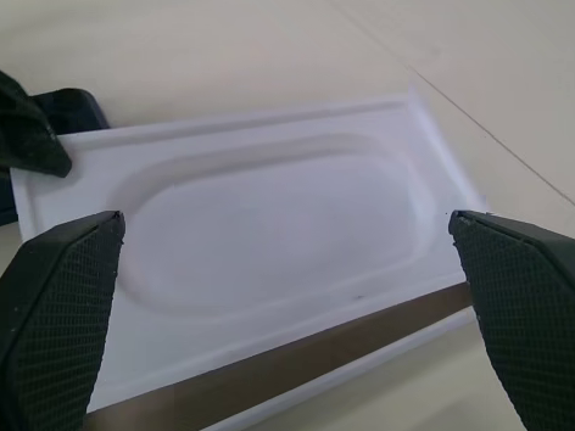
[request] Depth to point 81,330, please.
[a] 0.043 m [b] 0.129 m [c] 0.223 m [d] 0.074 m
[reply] d
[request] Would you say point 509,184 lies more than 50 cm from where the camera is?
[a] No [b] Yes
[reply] a
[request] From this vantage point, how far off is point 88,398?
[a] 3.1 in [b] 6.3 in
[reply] a
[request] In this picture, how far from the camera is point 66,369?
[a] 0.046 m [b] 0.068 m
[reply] b
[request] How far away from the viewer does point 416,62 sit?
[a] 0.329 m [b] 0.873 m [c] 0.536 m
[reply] a
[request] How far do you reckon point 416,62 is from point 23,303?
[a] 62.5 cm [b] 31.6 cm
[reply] b
